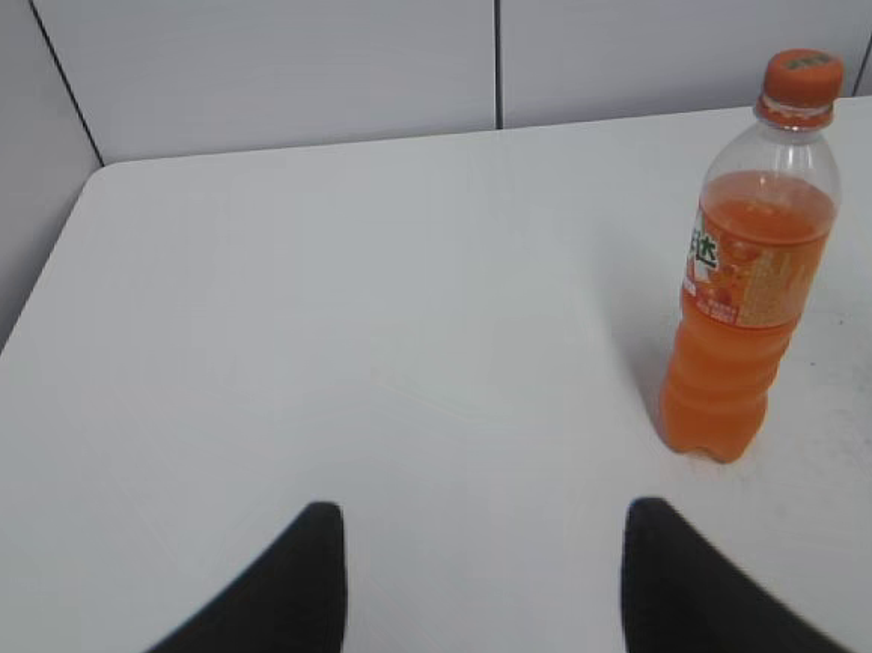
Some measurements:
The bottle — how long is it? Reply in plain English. Based on the photo, the length of the bottle is estimated at 22.1 cm.
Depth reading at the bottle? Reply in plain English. The camera sees the bottle at a depth of 34.8 cm.
